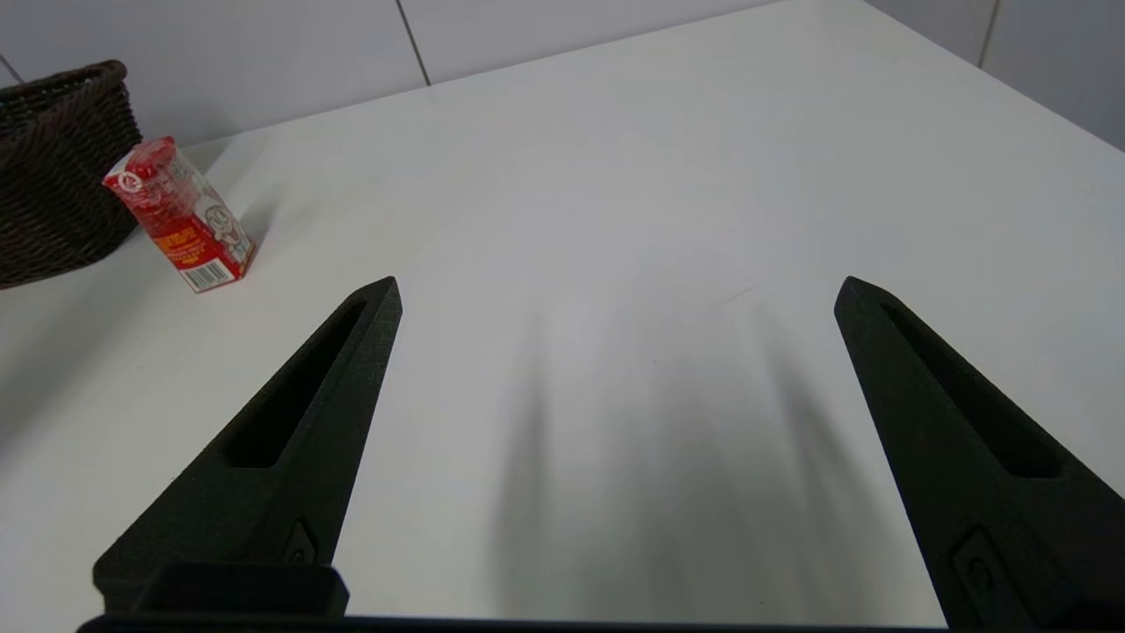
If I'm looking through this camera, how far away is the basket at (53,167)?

The camera is 15.1 in from the basket at (53,167).

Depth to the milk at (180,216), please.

Roughly 13.4 in.

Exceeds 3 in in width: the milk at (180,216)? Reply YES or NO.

NO

